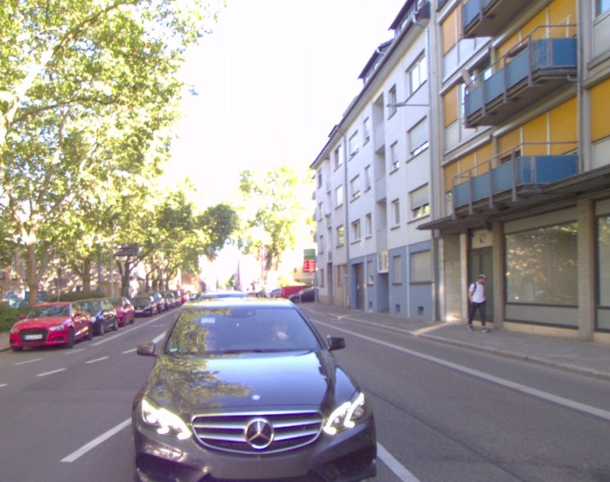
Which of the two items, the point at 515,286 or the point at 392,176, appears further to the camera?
the point at 392,176

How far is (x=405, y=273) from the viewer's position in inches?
1029

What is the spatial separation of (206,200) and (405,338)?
3864 cm

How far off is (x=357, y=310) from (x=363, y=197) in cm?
705

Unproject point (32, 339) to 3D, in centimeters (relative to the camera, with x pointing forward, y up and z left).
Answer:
(1389, -279, 785)

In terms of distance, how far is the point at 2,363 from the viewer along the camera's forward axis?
41.0ft

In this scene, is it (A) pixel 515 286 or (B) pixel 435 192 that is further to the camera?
(B) pixel 435 192

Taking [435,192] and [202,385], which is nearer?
[202,385]

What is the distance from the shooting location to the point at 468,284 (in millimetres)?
19762

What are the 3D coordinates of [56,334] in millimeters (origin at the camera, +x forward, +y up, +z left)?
(14147, -2668, 7252)

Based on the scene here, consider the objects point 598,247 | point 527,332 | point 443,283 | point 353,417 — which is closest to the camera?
point 353,417

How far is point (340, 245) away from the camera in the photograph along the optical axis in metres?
39.7

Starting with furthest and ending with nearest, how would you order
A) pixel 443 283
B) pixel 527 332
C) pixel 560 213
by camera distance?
1. pixel 443 283
2. pixel 527 332
3. pixel 560 213

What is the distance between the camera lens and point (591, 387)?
9.60m

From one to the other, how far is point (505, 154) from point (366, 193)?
15313 mm

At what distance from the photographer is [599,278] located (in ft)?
44.6

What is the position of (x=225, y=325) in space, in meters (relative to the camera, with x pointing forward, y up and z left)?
(5.25, -0.86, 0.85)

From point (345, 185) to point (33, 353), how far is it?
26870 mm

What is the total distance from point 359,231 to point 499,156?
17500mm

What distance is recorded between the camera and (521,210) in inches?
632

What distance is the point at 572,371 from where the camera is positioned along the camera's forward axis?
10585 millimetres

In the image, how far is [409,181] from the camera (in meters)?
25.7

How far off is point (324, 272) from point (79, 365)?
1397 inches
